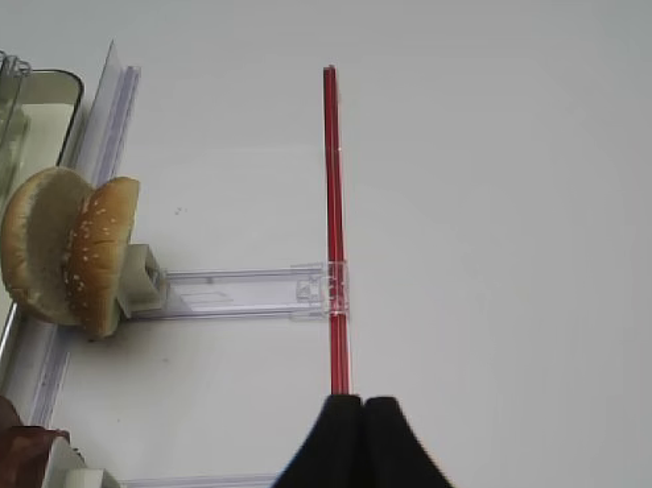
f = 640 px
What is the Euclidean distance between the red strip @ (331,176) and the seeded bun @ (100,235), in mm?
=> Roughly 186 mm.
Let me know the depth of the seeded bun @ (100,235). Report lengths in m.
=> Roughly 0.328 m.
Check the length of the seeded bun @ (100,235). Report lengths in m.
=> Roughly 0.080 m.
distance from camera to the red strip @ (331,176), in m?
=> Roughly 0.470 m.
